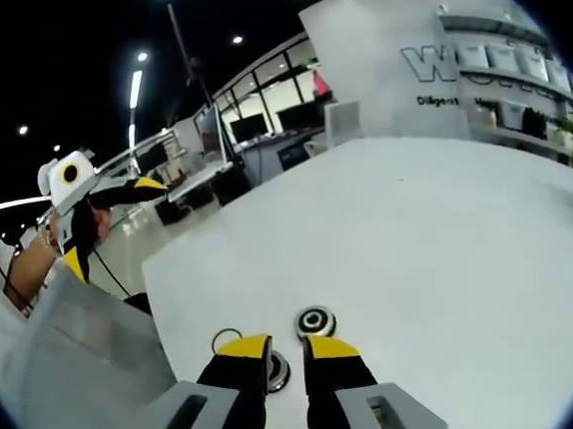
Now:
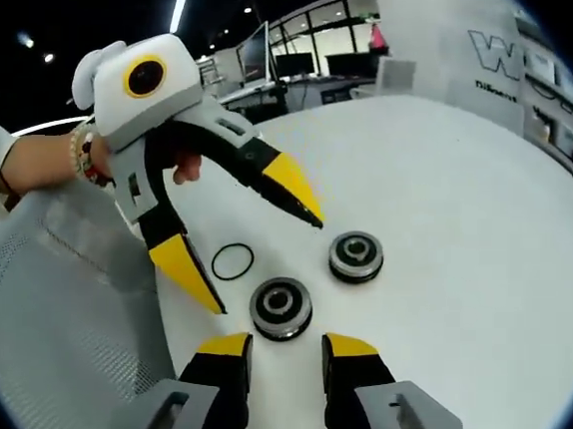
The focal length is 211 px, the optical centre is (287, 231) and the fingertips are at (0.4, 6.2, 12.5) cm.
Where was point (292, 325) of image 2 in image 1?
[276, 380]
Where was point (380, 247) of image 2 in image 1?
[331, 314]
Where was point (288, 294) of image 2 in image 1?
[270, 361]
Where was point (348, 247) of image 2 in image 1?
[307, 320]
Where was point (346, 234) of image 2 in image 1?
[305, 310]
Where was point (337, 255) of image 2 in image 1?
[300, 328]
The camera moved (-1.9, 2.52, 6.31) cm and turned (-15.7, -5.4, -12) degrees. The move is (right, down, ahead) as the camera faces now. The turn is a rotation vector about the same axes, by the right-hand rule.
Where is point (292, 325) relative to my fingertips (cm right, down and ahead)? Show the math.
Same point in image 1: (276, 380)
Lens distortion: too large to triangulate
Depth ~ 12.0 cm
Right of the camera ~ 0.3 cm
Down from the camera ~ 5.7 cm
Offset = (right, down, depth) - fingertips = (0.3, 5.7, 12.0) - (0.4, 6.2, 12.5) = (-0.1, -0.5, -0.5) cm
Between the fingers? yes
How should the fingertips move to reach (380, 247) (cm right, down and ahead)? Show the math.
Same point in image 1: (331, 314)
Lens distortion: too large to triangulate
Depth ~ 14.7 cm
Right of the camera ~ 7.0 cm
Down from the camera ~ 1.2 cm
Offset = (right, down, depth) - fingertips = (7.0, 1.2, 14.7) - (0.4, 6.2, 12.5) = (6.6, -5.0, 2.2) cm
Between the fingers? no
